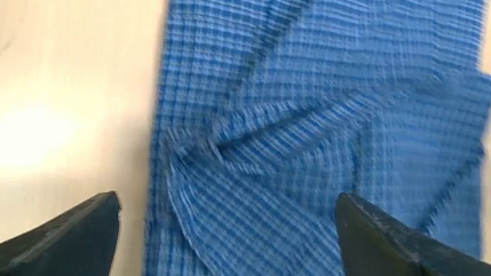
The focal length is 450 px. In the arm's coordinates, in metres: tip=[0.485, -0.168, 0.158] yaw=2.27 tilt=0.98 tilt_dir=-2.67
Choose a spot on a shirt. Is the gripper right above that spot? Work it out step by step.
Shirt: pixel (322, 100)
Where the gripper would land: (174, 193)
Error right in the picture ≈ 0.098 m
Error up in the picture ≈ 0.059 m
Picture right, in the arm's axes = (cos(yaw), sin(yaw)) = (cos(2.27), sin(2.27)) = (-0.644, 0.765)
Picture up, in the arm's axes = (-sin(yaw), cos(yaw)) = (-0.765, -0.644)
Move = error right · picture right + error up · picture up = 0.098 · (-0.644, 0.765) + 0.059 · (-0.765, -0.644) = (-0.108, 0.037) m
Target = tip + move = (0.485, -0.168) + (-0.108, 0.037) = (0.377, -0.131) m
Distance to move = √((-0.108)² + 0.037²) = 0.114 m
Lined up (within 0.02 m)? 0.114 ≥ 0.02, so no
